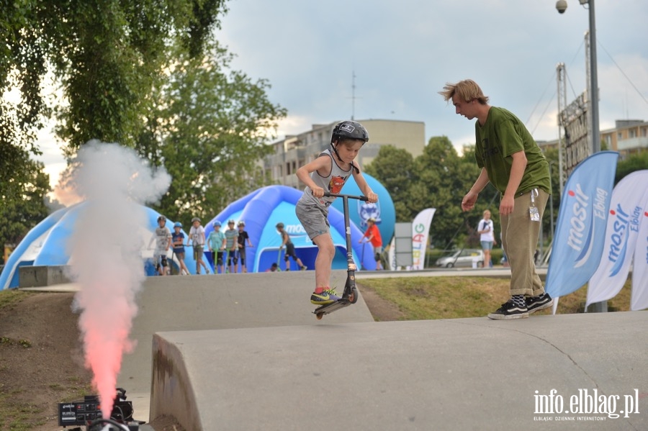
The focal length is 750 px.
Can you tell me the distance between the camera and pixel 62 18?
10.8 m

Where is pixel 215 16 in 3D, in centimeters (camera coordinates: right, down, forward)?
(-214, -392, 1488)

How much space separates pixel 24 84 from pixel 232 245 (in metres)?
10.8

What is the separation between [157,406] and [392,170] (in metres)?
67.8

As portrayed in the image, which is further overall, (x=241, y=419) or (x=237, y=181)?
(x=237, y=181)

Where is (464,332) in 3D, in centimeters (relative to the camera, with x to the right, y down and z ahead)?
(107, 89, 571)

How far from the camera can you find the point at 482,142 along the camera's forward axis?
702 cm

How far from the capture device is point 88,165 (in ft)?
34.9

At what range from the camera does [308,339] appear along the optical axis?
5449mm

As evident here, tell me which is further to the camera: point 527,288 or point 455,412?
point 527,288

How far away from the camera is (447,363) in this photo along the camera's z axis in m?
4.94

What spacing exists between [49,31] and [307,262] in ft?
68.0

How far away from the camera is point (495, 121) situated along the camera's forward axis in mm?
6754

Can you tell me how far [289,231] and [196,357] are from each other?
2390cm

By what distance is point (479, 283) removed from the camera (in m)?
17.3

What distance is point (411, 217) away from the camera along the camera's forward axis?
7088 centimetres

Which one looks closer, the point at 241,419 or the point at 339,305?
the point at 241,419

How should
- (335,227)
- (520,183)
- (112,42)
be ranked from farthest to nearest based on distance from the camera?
(335,227) → (112,42) → (520,183)

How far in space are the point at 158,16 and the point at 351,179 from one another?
26.7m

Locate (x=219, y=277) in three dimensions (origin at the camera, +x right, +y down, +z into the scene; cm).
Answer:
(-193, 115, 1396)

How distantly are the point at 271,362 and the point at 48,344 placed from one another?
316 inches

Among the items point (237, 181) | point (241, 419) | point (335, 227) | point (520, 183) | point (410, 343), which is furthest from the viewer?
point (237, 181)

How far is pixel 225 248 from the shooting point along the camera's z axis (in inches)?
891
